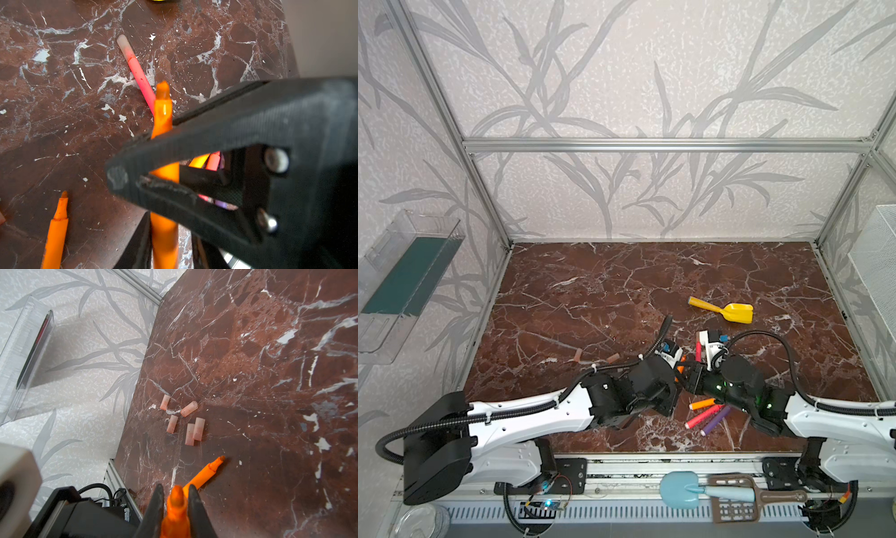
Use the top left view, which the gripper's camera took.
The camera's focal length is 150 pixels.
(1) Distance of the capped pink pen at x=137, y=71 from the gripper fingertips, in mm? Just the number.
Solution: 187
